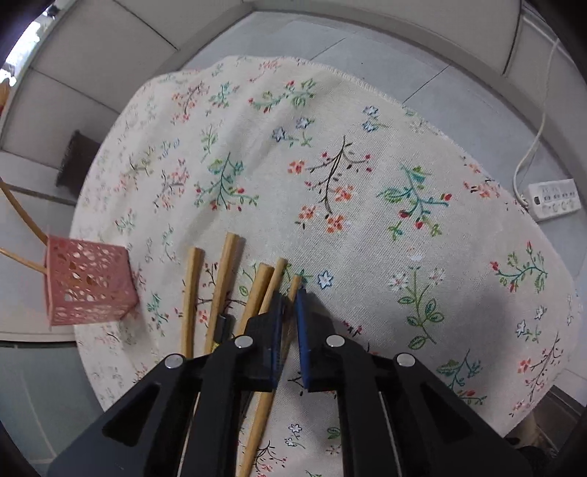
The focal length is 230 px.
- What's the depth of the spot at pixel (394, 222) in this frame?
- The camera is 0.113 m from the spot at pixel (394, 222).
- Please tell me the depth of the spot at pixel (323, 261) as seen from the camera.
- It's roughly 0.126 m from the lens.
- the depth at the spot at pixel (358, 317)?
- That's 0.115 m.
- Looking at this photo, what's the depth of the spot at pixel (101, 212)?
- Estimated at 0.246 m.
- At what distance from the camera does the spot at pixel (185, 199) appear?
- Around 0.174 m.
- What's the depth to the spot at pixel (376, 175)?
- About 0.119 m from the camera.
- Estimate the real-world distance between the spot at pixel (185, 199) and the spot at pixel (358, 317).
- roughly 0.159 m
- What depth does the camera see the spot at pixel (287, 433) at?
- About 0.116 m from the camera.
